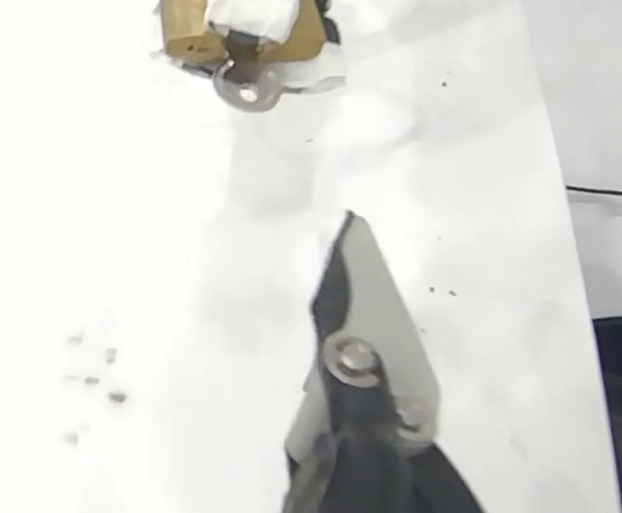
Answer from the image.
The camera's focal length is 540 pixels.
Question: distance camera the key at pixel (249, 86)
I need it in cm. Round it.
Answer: roughly 15 centimetres

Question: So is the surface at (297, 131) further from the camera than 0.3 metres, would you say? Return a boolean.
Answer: true

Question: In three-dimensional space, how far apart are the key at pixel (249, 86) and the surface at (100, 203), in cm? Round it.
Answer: roughly 24 centimetres

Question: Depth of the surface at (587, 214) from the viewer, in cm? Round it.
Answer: roughly 103 centimetres

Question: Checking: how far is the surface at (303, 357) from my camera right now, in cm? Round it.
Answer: roughly 29 centimetres

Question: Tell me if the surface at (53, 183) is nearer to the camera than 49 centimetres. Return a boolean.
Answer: true

